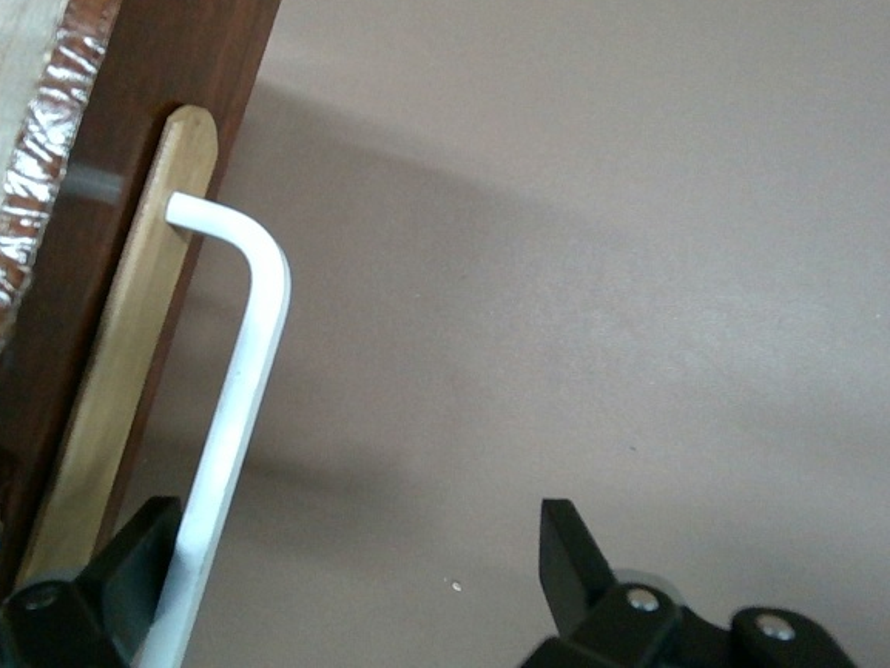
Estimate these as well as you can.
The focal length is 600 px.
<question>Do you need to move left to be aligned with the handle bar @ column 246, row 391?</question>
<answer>Yes.</answer>
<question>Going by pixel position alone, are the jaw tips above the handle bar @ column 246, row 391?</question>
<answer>No.</answer>
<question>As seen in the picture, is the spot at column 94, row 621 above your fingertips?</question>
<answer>No.</answer>
